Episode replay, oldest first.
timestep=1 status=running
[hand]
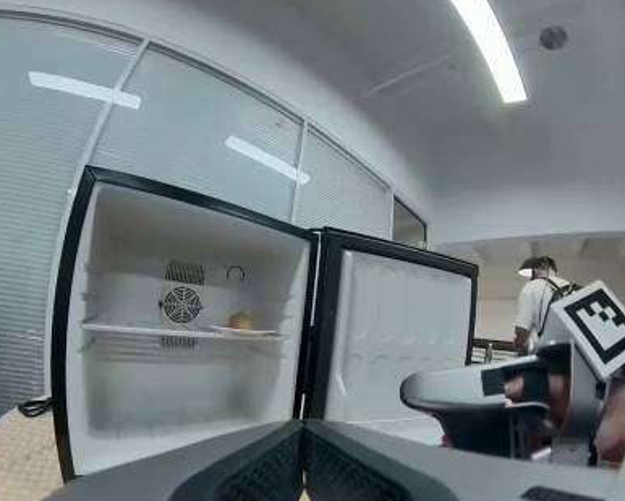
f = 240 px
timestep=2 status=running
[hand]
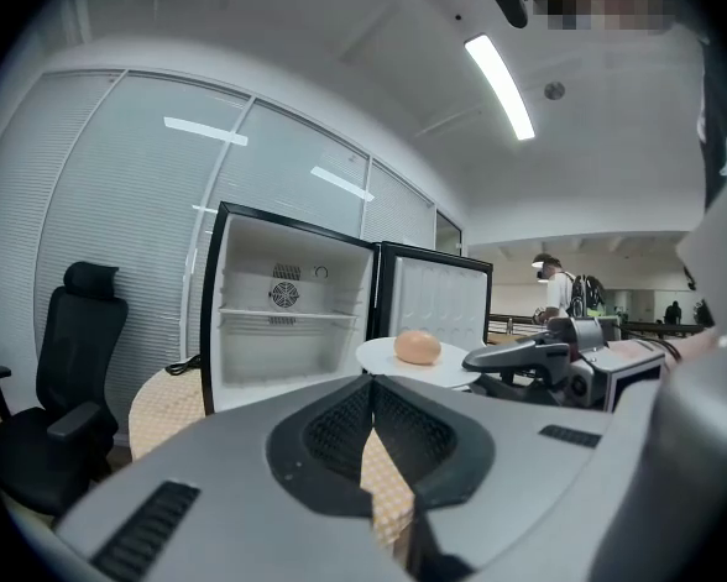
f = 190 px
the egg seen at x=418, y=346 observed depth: 0.21 metres
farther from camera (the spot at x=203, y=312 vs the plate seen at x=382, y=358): the spot at x=203, y=312
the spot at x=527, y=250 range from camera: 2.35 metres
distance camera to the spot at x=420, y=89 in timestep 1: 2.52 metres
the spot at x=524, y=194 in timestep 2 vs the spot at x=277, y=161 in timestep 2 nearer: the spot at x=277, y=161 in timestep 2
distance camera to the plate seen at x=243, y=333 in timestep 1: 0.42 metres
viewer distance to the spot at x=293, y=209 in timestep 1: 1.52 metres
